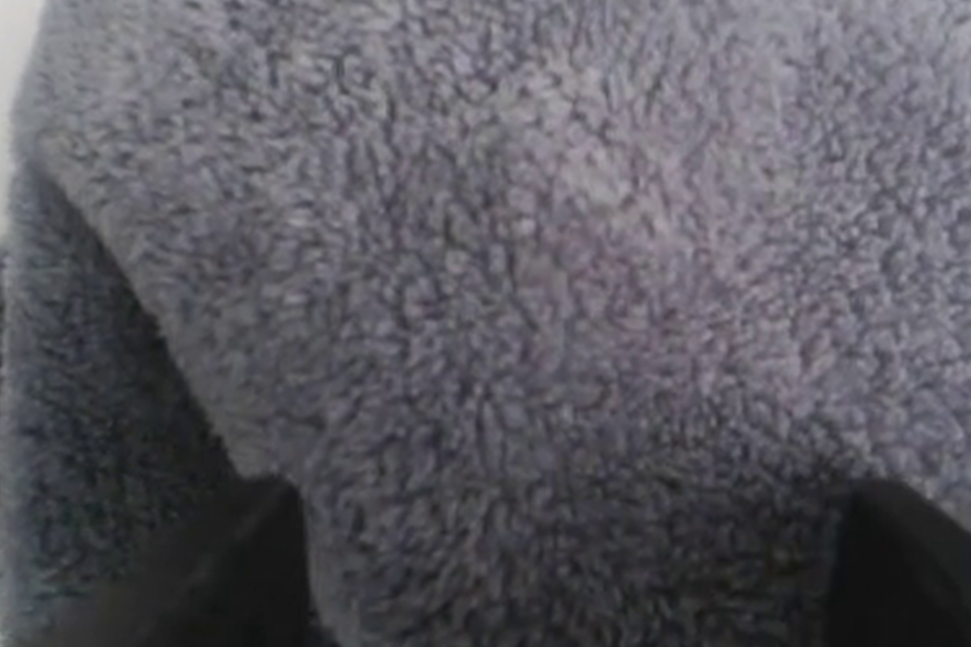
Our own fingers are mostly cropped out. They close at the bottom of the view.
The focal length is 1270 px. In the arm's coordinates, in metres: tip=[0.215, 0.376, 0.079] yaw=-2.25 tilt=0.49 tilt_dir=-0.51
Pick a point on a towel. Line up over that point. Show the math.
Towel: at (617, 133)
Where the gripper would land: (576, 627)
Offset right in the picture ≈ 0.004 m
Offset up in the picture ≈ 0.051 m
Picture right, in the arm's axes = (cos(yaw), sin(yaw)) = (cos(-2.25), sin(-2.25)) = (-0.628, -0.778)
Picture up, in the arm's axes = (-sin(yaw), cos(yaw)) = (0.778, -0.628)
Move = offset right × picture right + offset up × picture up = 0.004 × (-0.628, -0.778) + 0.051 × (0.778, -0.628) = (0.037, -0.035) m
New position = tip + move = (0.215, 0.376) + (0.037, -0.035) = (0.252, 0.341) m
Length of the move = √(0.037² + (-0.035)²) = 0.051 m
Lined up to begin with (within 0.02 m)? 0.051 ≥ 0.02, so no
